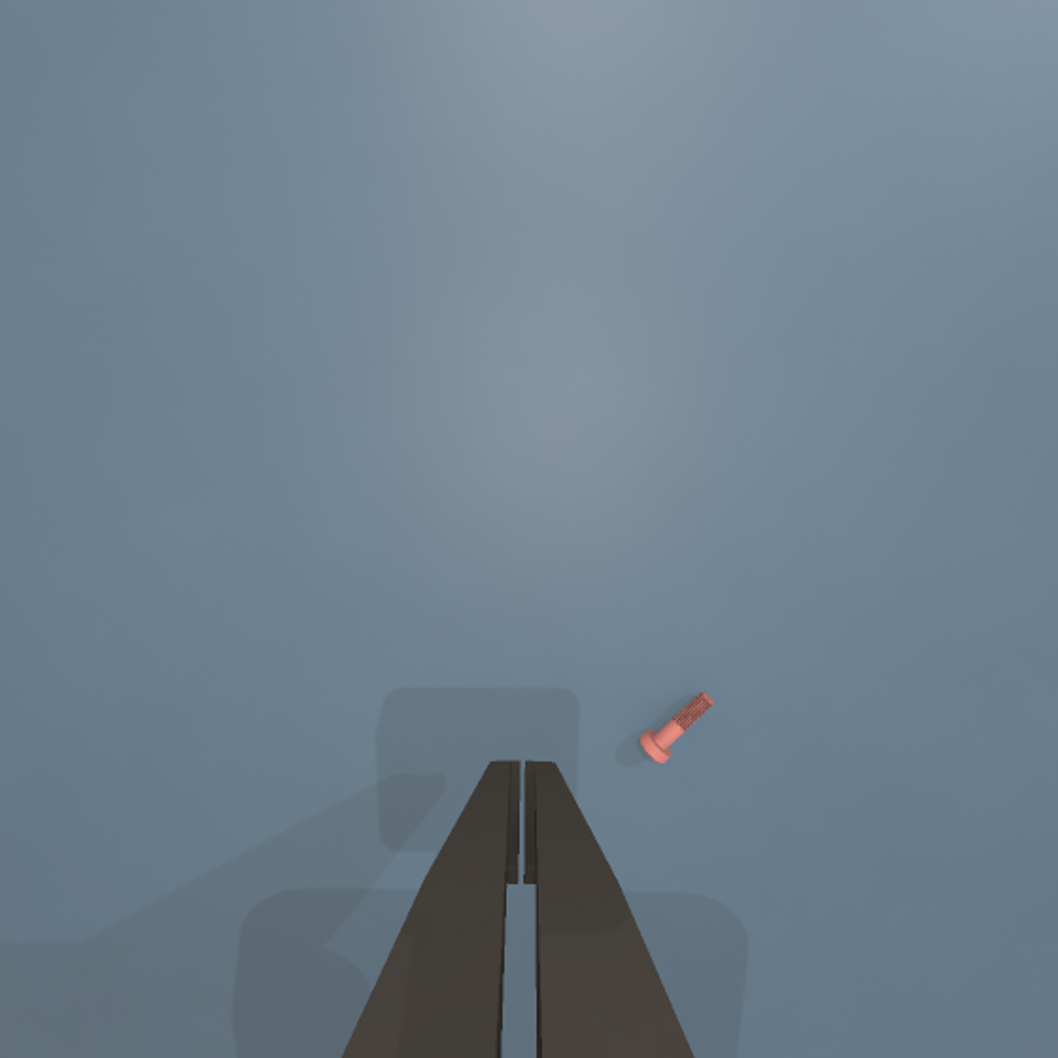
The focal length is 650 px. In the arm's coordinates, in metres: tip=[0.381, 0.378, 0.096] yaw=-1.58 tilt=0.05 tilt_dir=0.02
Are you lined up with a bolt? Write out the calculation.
Bolt: pixel (675, 728)
Going straight down, the gripper lands at: (523, 700)
Error right in the picture ≈ 0.043 m
Error up in the picture ≈ -0.005 m
Picture right, in the arm's axes = (cos(yaw), sin(yaw)) = (cos(-1.58), sin(-1.58)) = (-0.009, -1.000)
Picture up, in the arm's axes = (-sin(yaw), cos(yaw)) = (1.000, -0.009)
Move = error right · picture right + error up · picture up = 0.043 · (-0.009, -1.000) + (-0.005) · (1.000, -0.009) = (-0.005, -0.043) m
Goal = tip + move = (0.381, 0.378) + (-0.005, -0.043) = (0.376, 0.335) m
Length of the move = √((-0.005)² + (-0.043)²) = 0.043 m
Lined up (within 0.02 m)? 0.043 ≥ 0.02, so no
